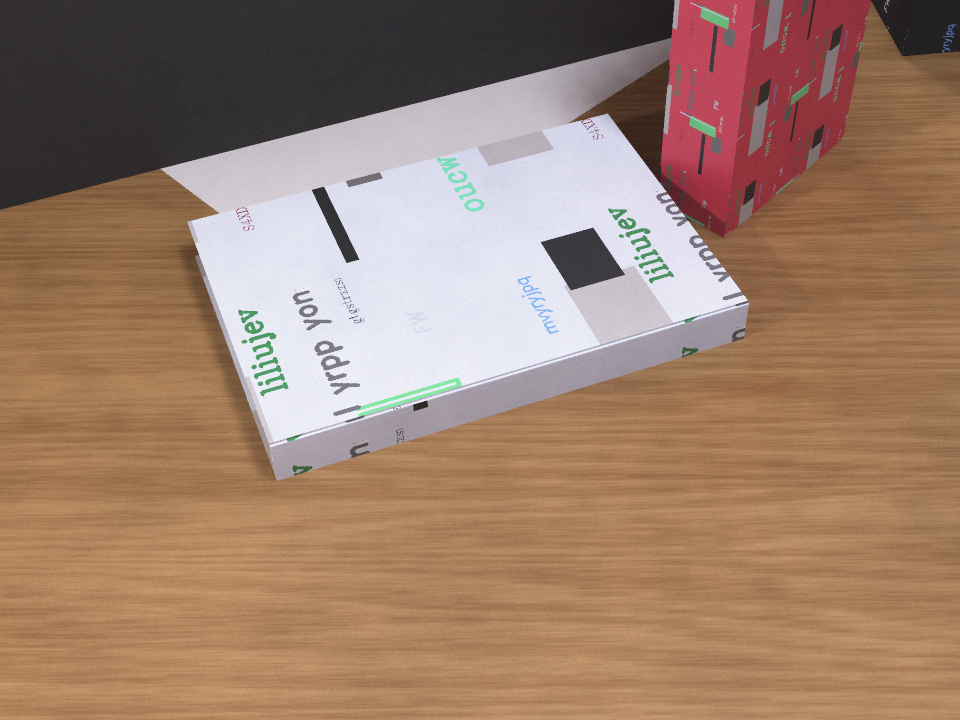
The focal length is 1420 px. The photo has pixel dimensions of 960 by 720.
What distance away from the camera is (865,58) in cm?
69.2

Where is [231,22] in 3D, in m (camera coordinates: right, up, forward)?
(-0.107, 0.145, 0.608)

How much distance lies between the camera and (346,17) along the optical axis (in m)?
0.628

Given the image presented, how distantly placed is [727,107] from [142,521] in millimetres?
274

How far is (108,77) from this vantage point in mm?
604

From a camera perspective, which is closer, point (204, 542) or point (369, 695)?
point (369, 695)

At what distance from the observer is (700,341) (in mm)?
554

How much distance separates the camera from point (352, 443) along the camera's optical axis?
519 mm

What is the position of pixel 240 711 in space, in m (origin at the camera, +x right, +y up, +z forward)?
(-0.077, -0.112, 0.453)

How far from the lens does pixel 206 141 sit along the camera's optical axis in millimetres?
645

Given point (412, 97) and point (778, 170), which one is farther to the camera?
point (412, 97)

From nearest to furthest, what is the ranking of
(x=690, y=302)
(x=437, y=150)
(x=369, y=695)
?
1. (x=369, y=695)
2. (x=690, y=302)
3. (x=437, y=150)

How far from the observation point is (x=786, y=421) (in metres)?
0.532

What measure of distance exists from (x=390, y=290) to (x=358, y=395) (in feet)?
0.185

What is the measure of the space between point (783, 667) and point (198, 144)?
353mm

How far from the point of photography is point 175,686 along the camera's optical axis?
0.460 metres

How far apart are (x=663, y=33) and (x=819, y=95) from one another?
0.405 feet
